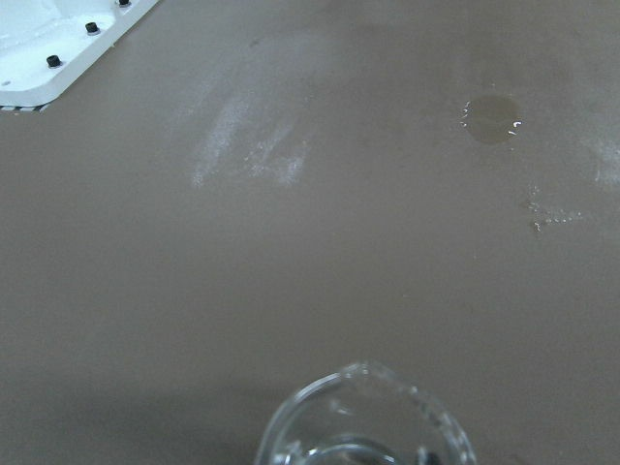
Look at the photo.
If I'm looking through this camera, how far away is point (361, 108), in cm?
It's about 31.2 centimeters away.
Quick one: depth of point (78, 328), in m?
That's 0.218 meters.
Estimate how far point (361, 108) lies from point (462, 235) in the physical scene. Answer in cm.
About 12.8 centimeters apart.
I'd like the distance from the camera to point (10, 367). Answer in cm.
Depth: 20.7 centimeters.
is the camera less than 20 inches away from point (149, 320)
yes
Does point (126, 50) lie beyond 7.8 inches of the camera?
yes
